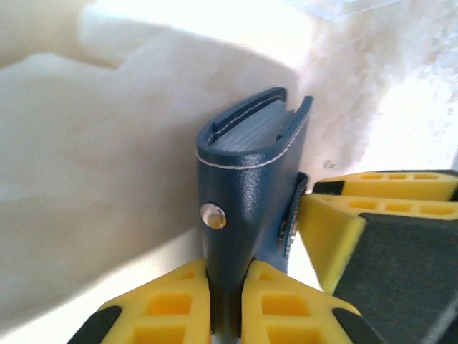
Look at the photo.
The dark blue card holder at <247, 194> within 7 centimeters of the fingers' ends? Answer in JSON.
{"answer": true}
